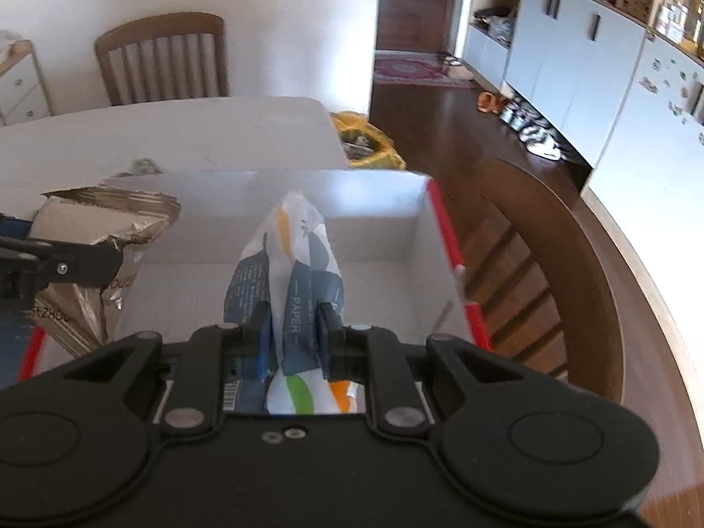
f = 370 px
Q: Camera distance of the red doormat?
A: 2.574 metres
